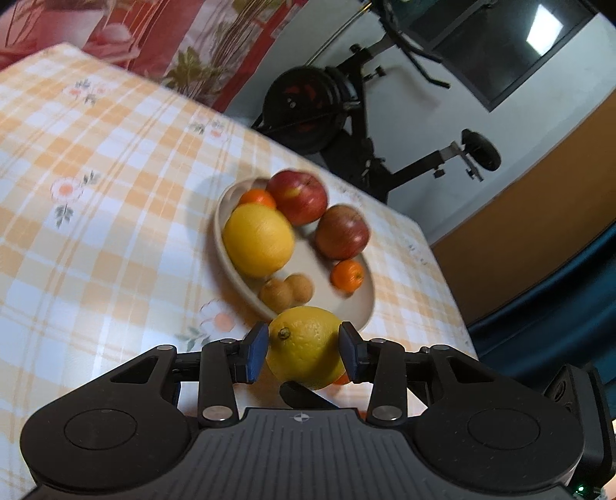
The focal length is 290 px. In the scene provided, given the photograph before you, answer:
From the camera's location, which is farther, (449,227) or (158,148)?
(449,227)

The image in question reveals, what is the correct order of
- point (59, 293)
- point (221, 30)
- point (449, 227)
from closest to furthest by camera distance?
point (59, 293), point (221, 30), point (449, 227)

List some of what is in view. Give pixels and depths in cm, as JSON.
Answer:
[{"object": "exercise bike", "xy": [347, 112], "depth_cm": 117.5}, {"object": "checked orange tablecloth", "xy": [96, 231], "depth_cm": 18.1}, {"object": "yellow lemon", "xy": [306, 352], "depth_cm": 14.8}, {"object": "beige plate", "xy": [366, 308], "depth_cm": 30.3}]

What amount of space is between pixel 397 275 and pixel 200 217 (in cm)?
31.5

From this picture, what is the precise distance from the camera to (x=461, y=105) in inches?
43.89

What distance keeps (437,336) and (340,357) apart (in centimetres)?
35.1

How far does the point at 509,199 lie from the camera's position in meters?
0.703

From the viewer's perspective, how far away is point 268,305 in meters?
0.233

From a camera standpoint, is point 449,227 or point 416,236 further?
point 449,227

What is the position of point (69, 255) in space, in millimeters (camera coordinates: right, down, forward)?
(-166, -4, 156)

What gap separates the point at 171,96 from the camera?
345 millimetres

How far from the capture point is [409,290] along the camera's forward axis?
17.40 inches

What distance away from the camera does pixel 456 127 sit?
116.3cm

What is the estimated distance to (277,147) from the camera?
1.467ft

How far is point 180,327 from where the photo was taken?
18.9 centimetres

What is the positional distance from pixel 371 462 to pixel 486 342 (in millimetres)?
1024

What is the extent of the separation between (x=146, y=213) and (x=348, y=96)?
1.197 m

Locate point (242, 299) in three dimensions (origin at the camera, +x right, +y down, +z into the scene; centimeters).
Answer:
(-5.0, 3.2, 23.9)
